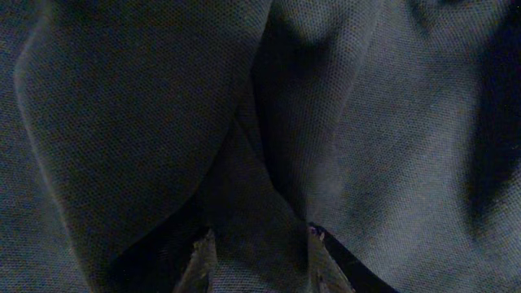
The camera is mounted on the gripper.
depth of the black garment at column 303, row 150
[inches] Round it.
Roughly 4 inches
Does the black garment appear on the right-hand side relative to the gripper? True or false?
True
